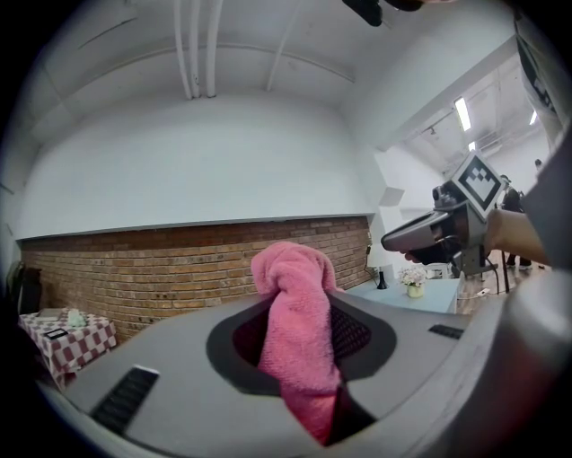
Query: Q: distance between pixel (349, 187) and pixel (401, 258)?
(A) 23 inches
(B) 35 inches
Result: B
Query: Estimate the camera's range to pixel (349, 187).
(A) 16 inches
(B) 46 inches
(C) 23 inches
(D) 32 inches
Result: B
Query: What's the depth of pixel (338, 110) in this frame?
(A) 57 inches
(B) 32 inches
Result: A
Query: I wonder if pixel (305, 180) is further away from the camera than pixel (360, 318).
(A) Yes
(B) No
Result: A
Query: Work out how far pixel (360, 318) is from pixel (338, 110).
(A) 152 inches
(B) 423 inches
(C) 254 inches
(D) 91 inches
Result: D
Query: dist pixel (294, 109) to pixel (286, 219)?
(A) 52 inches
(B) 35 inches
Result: A
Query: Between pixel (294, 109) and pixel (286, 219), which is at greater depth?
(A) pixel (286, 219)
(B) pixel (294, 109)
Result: B
